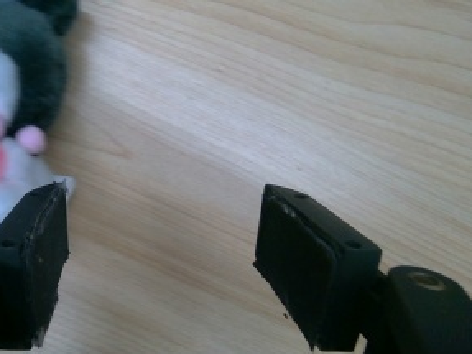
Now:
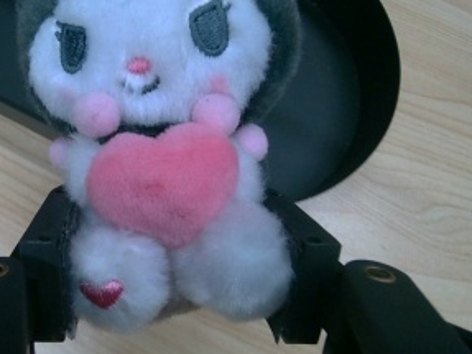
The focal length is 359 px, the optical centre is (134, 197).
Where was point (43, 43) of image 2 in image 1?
moved
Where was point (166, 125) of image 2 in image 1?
moved
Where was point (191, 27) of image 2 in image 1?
moved
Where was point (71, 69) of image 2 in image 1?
moved
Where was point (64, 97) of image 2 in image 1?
moved
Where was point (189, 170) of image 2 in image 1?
moved
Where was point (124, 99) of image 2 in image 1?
moved
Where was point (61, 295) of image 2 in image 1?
on the gripper
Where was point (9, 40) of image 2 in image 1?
out of view
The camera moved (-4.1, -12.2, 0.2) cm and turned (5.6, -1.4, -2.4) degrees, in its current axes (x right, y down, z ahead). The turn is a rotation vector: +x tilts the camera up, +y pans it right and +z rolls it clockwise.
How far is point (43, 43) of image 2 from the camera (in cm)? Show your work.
Match in image 1: it moved, so can't triangulate
Estimated depth ~ 6.9 cm
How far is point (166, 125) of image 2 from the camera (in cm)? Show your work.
Match in image 1: it moved, so can't triangulate
Estimated depth ~ 6.7 cm
